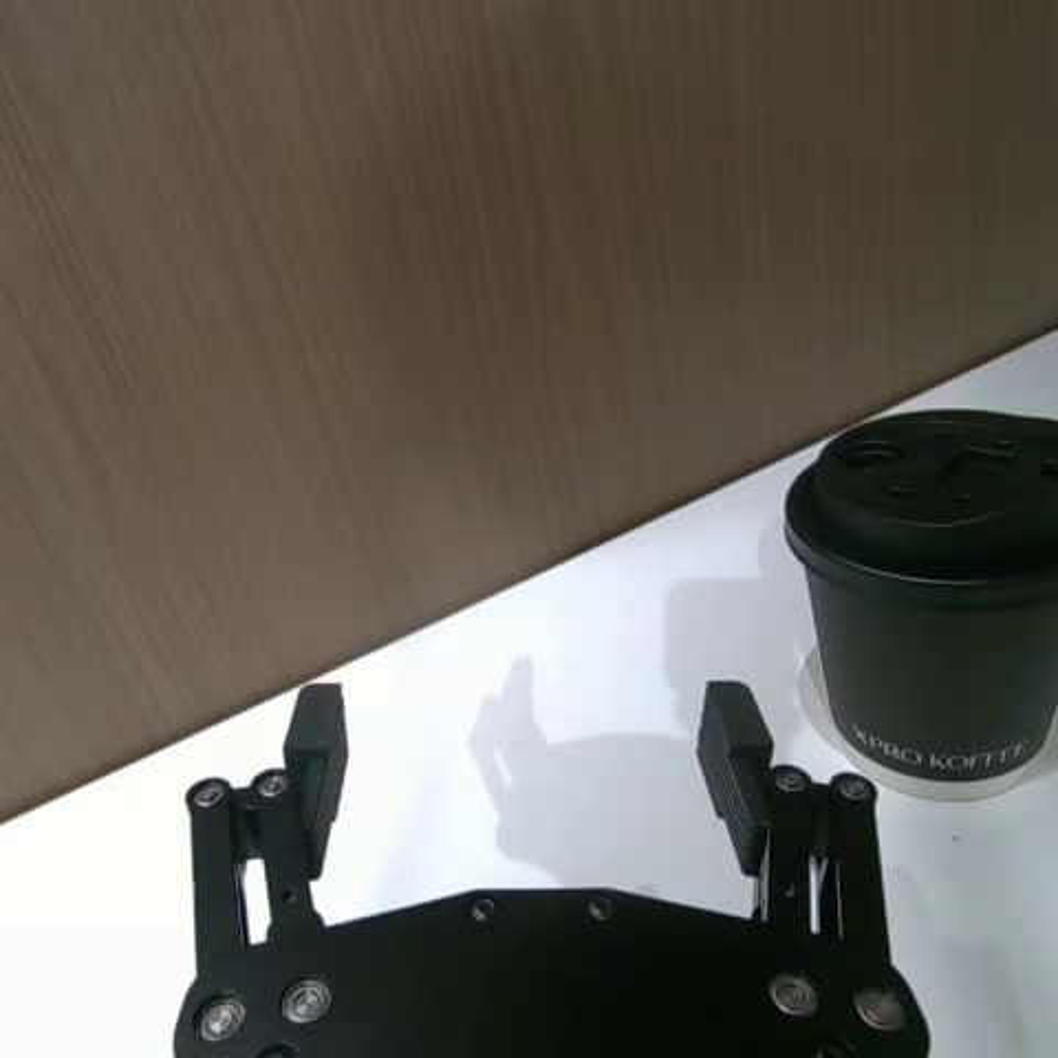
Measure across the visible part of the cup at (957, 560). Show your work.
Actual size ~ 11.6 cm
Edges: (957, 411), (957, 785)
Size in the image = 785 - 411 = 374 px
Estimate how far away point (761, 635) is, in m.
0.365
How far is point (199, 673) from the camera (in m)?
0.378
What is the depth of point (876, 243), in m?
0.465
